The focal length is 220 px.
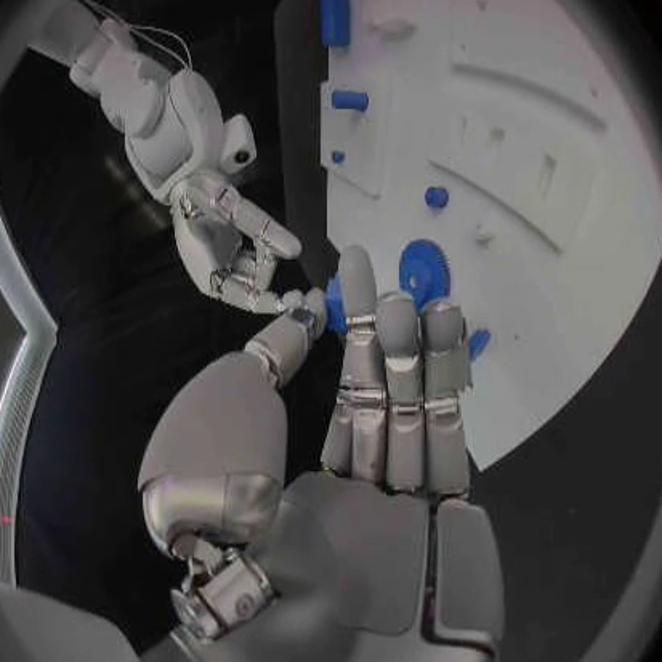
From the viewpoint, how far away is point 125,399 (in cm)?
67.5

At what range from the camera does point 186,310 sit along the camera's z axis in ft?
3.260

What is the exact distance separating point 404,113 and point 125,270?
1691mm

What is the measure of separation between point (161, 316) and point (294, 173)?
96.1 centimetres

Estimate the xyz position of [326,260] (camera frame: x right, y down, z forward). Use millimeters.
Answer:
(-9, -118, 454)

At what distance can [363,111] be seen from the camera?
19.4 centimetres

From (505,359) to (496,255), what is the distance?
0.204 ft

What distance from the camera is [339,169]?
10.79 inches

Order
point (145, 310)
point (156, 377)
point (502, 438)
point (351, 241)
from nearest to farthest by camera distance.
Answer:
point (502, 438), point (351, 241), point (156, 377), point (145, 310)

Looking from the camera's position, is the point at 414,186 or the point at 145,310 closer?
the point at 414,186

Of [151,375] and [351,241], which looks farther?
[151,375]

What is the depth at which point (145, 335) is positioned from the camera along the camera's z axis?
0.884m

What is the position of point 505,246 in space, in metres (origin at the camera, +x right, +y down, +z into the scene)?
(0.118, -0.047, 0.121)

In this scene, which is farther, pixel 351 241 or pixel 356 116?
pixel 351 241

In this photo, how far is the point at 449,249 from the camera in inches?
6.63

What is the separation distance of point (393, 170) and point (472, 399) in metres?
0.193

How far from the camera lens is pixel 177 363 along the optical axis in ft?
2.641

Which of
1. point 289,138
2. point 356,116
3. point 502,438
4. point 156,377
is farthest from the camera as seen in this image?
point 156,377

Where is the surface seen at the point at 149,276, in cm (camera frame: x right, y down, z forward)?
(-120.0, -31.7, 115.6)

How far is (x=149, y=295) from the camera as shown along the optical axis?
3.451ft

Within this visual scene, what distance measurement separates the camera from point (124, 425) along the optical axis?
24.02 inches

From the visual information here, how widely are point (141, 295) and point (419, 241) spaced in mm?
1514

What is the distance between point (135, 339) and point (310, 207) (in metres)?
1.076
